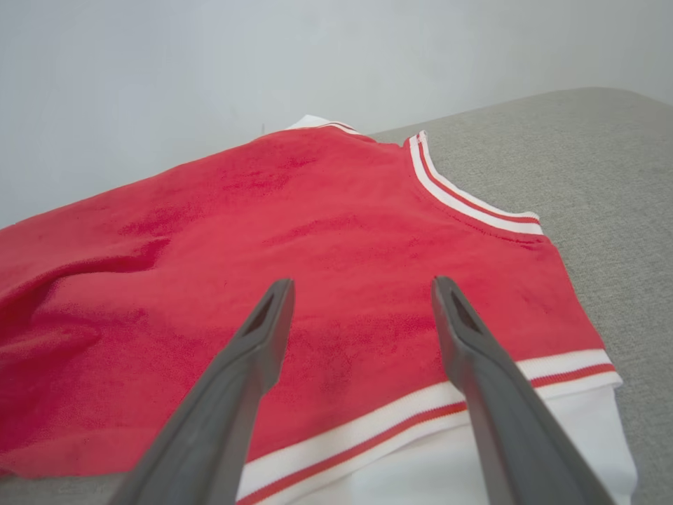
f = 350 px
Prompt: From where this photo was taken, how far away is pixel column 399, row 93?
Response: approximately 531 millimetres

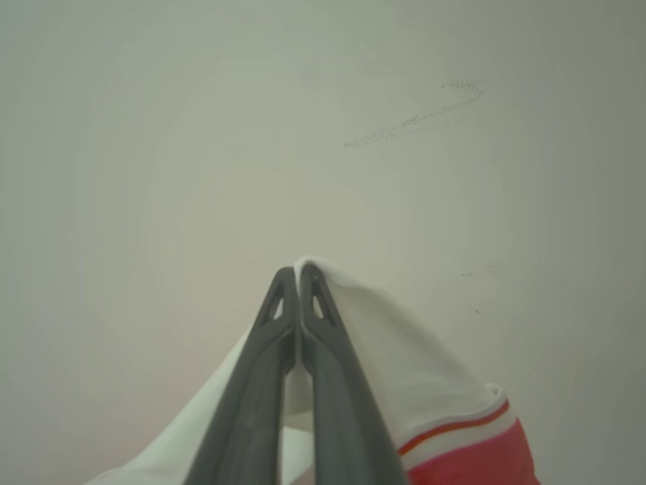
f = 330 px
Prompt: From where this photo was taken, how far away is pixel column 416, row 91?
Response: approximately 284 millimetres

